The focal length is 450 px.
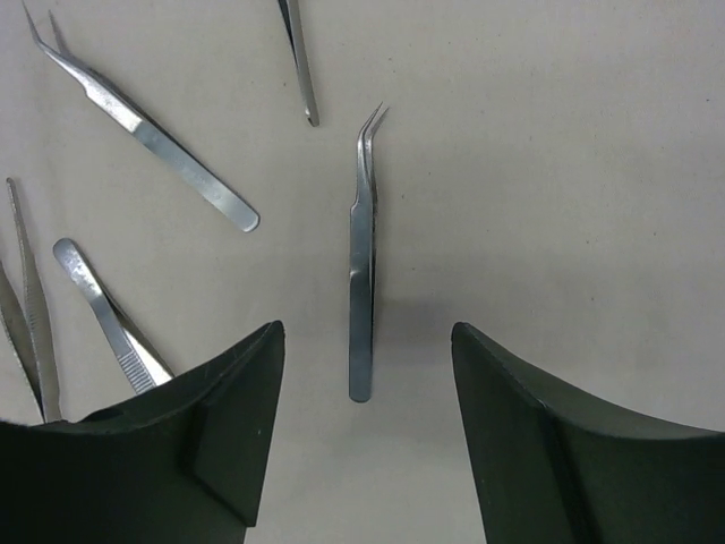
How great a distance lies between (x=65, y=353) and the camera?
0.698ft

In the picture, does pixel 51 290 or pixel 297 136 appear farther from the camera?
pixel 51 290

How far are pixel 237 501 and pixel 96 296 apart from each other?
0.491 ft

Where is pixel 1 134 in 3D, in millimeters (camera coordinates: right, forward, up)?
(-163, 194, 64)

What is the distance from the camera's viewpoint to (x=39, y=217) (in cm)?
20.0

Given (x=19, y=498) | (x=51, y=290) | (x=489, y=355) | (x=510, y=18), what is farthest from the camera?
(x=51, y=290)

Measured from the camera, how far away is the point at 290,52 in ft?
0.565

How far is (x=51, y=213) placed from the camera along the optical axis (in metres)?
0.199

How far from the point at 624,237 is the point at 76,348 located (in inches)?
9.74

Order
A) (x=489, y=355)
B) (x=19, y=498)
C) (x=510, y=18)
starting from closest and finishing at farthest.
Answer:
1. (x=19, y=498)
2. (x=489, y=355)
3. (x=510, y=18)

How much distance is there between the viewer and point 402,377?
0.631 ft

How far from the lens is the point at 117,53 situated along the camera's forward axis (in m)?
0.181

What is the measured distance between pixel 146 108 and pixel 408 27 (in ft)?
0.366

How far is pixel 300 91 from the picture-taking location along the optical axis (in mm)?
175

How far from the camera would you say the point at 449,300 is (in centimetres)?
18.3

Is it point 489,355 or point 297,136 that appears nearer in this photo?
point 489,355

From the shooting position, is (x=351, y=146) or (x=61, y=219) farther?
(x=61, y=219)

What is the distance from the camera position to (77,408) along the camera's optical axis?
0.218 meters

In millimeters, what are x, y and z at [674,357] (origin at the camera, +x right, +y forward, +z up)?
(121, 175, -31)

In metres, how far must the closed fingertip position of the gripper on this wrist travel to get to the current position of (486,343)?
0.043

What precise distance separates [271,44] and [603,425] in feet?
0.565

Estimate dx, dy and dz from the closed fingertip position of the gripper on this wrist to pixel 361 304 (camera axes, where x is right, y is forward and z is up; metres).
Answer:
(-0.003, 0.038, 0.007)

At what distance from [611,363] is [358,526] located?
0.446 ft

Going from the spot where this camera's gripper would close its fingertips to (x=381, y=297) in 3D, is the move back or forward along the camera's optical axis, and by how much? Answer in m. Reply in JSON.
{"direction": "forward", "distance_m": 0.037}

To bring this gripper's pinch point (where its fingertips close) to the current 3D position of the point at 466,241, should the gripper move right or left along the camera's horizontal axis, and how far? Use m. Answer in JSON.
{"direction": "right", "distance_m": 0.039}

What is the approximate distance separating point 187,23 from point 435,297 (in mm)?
148

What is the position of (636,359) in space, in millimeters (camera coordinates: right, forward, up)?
(106, 178, -32)
